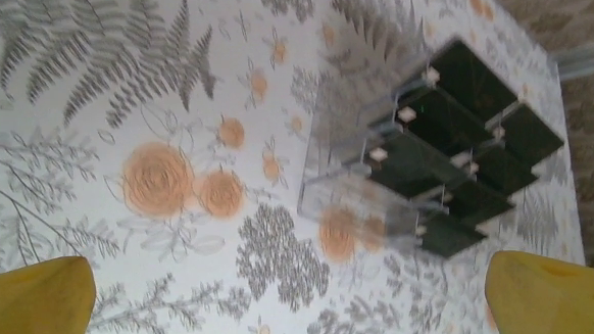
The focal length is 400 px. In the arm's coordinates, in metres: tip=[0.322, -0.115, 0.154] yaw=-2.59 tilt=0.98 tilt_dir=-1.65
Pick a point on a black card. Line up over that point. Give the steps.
Black card: at (467, 79)
Where the gripper would land: (105, 258)
Gap right in the image ≈ 0.186 m
Gap up in the image ≈ 0.109 m
Image right, in the arm's axes = (cos(yaw), sin(yaw)) = (cos(-2.59), sin(-2.59)) = (-0.852, -0.524)
Image up, in the arm's axes = (-sin(yaw), cos(yaw)) = (0.524, -0.852)
Move = gap right × image right + gap up × image up = 0.186 × (-0.852, -0.524) + 0.109 × (0.524, -0.852) = (-0.101, -0.190) m
Goal = tip + move = (0.322, -0.115) + (-0.101, -0.190) = (0.221, -0.305) m
Length of the move = √((-0.101)² + (-0.190)²) = 0.215 m
Already lined up (within 0.02 m)? 0.215 ≥ 0.02, so no
